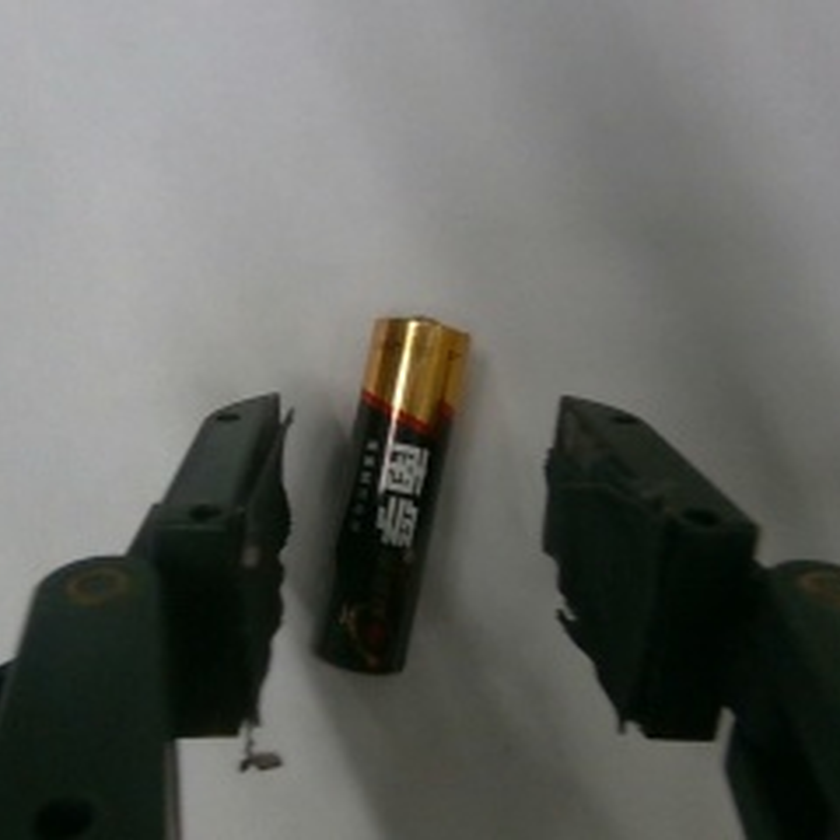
How wide does the battery at x=418, y=348 measure (millimetres)? A rough figure will do.
I'd say 12 millimeters.
The battery at x=418, y=348 — how long is it (millimetres)? A rough figure will do.
Around 50 millimeters, longest side.
